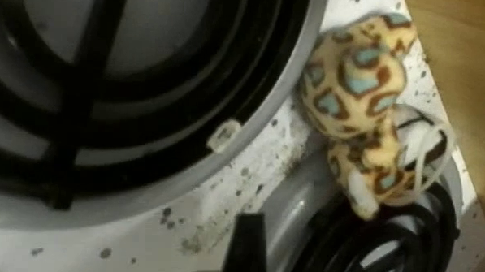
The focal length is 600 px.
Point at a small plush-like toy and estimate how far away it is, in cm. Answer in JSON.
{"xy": [354, 75], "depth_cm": 16.2}
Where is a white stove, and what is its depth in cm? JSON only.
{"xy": [32, 252], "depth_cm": 15.8}
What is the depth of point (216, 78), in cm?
15.5
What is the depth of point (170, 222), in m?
0.183
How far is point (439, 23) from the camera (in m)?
0.203
